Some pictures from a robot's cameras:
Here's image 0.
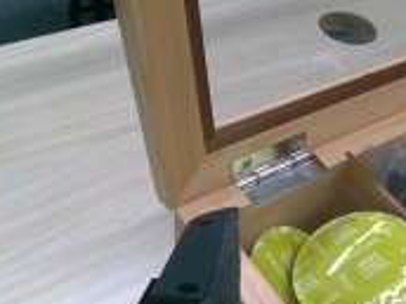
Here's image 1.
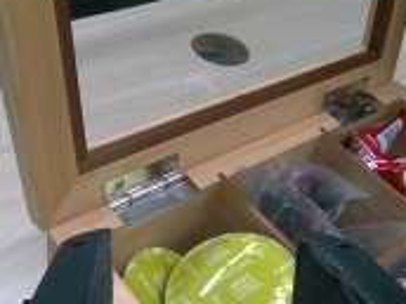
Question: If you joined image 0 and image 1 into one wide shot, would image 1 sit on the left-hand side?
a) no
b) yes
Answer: a

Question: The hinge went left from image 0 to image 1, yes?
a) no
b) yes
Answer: b

